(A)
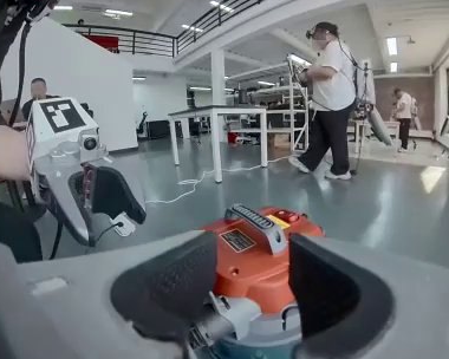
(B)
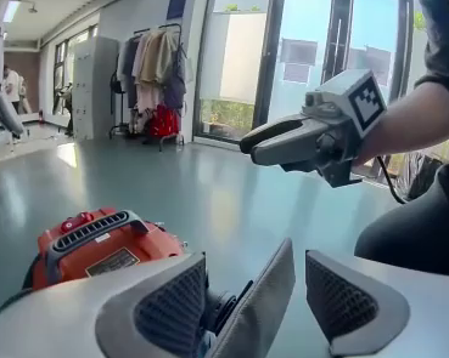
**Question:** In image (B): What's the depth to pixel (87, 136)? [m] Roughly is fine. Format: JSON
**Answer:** {"estimate_m": 2.7}

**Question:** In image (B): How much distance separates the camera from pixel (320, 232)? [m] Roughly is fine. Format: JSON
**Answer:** {"estimate_m": 1.0}

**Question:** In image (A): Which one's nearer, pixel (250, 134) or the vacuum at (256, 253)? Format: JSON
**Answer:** {"estimate": "vacuum at (256, 253)"}

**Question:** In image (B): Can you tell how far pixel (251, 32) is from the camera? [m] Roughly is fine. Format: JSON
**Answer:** {"estimate_m": 1.8}

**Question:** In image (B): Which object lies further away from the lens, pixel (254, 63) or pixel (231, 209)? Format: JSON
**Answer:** {"estimate": "pixel (254, 63)"}

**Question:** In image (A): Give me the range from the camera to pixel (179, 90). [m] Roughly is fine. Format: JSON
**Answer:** {"estimate_m": 6.0}

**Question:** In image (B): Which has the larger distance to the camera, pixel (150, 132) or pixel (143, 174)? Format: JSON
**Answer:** {"estimate": "pixel (150, 132)"}

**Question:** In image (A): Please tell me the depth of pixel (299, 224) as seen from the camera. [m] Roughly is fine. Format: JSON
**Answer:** {"estimate_m": 0.4}

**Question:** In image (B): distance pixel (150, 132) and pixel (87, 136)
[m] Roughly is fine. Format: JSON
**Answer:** {"estimate_m": 1.5}

